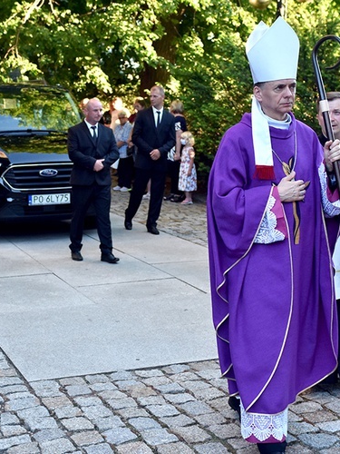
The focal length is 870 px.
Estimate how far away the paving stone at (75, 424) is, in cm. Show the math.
Edges: (63, 424), (91, 422)
True span ≈ 15.9 cm
Span in the image = √((91 − 63)² + (424 − 422)²) = 28 px
Distance = focal length × true span / span in the image = 870 × 15.9 / 28 = 494.0 cm
